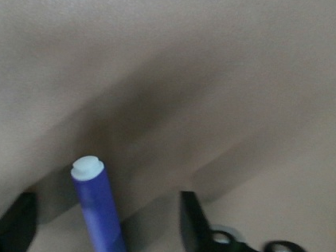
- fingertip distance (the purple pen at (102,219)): 25 millimetres
